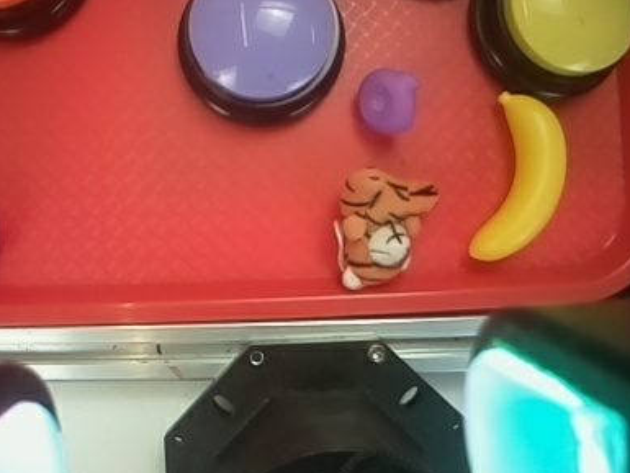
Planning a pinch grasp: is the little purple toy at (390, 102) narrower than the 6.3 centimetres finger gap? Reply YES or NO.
YES

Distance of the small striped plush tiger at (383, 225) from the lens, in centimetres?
~26.4 centimetres

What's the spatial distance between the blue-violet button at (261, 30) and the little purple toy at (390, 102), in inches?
~2.8 inches

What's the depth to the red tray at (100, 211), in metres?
~0.290 metres

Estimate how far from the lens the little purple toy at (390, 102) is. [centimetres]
~26.4 centimetres

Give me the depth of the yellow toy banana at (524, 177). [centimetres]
~27.5 centimetres

